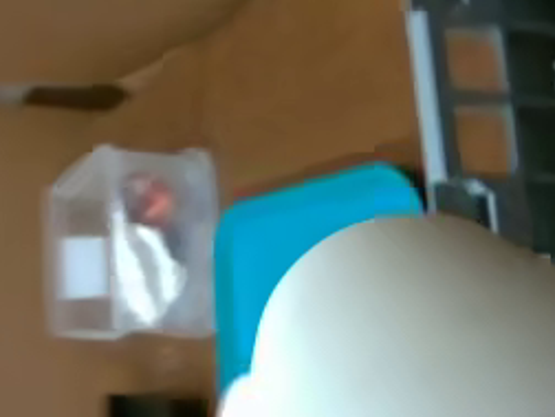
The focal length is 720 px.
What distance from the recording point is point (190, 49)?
0.768 m

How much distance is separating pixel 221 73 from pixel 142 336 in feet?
1.256

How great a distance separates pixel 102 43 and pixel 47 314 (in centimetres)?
52.0

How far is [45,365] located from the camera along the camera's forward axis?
3.644ft

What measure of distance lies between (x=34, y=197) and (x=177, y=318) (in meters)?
0.483

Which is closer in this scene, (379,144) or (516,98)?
(516,98)

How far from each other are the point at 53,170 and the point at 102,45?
0.415 meters

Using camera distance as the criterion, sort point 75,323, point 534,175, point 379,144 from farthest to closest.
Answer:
point 75,323
point 379,144
point 534,175

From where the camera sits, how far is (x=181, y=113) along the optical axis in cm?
78.6

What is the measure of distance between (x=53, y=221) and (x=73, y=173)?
0.104m

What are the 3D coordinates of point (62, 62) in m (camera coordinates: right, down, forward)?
(-0.259, -0.174, 0.856)

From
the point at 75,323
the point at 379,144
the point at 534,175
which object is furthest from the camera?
the point at 75,323

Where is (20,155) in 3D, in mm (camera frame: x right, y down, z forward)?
(-412, -84, 1127)

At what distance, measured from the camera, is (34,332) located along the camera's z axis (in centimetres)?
110.8

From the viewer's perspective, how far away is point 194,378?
2.442 feet

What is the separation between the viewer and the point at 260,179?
619mm

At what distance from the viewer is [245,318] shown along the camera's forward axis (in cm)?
63.6

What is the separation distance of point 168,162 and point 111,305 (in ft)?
1.004

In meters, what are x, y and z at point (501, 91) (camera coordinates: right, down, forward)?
(0.087, -0.045, 0.293)

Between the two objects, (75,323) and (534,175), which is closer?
(534,175)

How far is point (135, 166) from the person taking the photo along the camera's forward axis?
66.7cm

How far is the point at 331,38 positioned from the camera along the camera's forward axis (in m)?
0.528
